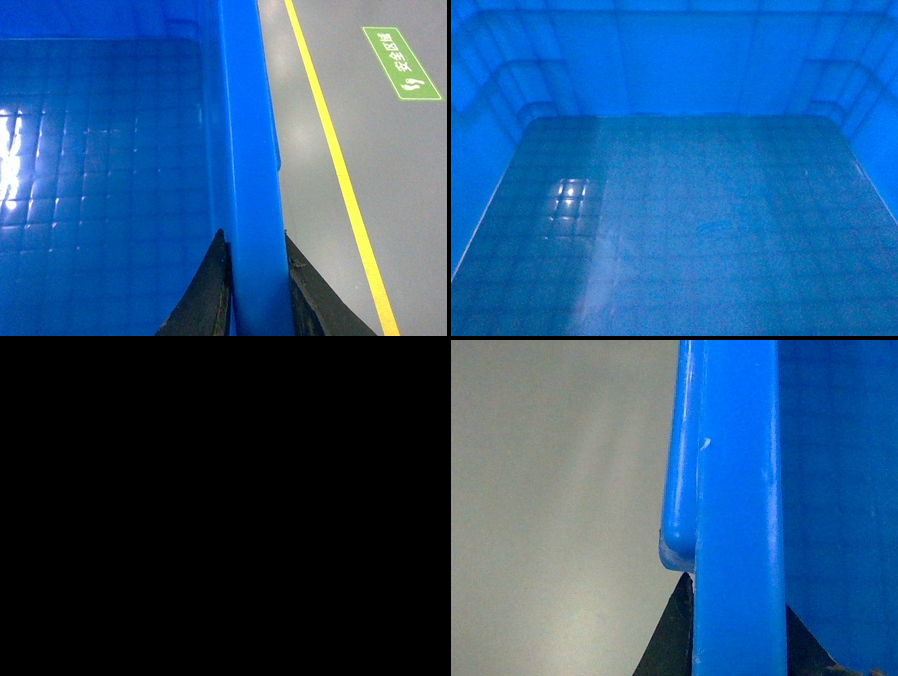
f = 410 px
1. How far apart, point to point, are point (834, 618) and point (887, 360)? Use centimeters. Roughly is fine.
~17 centimetres
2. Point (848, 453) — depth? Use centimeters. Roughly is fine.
I'd estimate 24 centimetres.
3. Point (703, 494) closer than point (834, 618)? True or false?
true
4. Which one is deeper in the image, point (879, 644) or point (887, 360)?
I think point (887, 360).
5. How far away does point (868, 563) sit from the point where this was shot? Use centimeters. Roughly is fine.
Roughly 22 centimetres from the viewpoint.
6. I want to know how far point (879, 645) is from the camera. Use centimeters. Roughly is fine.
Roughly 21 centimetres.
